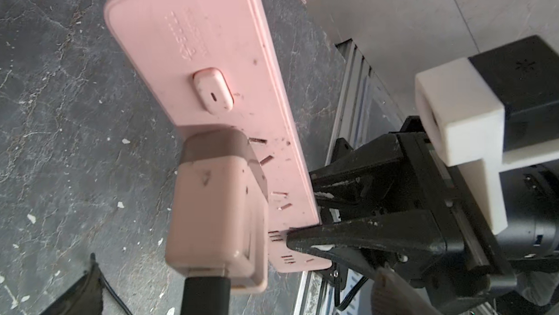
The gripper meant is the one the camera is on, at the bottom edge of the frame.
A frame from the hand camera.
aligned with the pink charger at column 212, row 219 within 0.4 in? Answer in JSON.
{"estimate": false}
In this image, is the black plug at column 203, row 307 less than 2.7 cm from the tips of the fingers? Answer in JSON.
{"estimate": true}
